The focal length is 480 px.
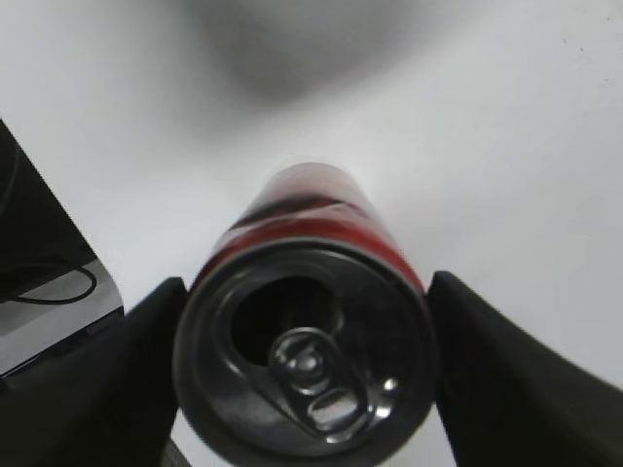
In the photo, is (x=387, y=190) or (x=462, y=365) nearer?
(x=462, y=365)

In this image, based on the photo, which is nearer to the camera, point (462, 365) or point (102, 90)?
point (462, 365)

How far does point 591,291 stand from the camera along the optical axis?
0.781ft

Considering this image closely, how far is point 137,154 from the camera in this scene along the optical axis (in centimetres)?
23.0

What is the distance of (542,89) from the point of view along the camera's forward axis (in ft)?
0.726

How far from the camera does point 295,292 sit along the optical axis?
98mm

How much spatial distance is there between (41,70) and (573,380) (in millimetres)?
242

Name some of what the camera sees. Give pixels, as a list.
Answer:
- cable (51, 302)

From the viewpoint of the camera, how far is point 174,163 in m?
0.230

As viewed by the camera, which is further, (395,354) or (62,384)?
(395,354)

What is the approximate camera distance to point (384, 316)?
0.094 m

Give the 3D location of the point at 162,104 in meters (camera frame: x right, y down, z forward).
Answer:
(-0.071, -0.052, 0.225)

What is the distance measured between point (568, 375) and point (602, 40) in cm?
19.6

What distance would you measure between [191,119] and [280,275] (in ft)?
0.502

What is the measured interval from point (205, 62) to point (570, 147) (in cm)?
17.5

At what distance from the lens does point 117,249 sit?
239 mm

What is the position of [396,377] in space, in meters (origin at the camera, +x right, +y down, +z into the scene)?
(0.016, 0.032, 0.095)

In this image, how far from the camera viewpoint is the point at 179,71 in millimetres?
223
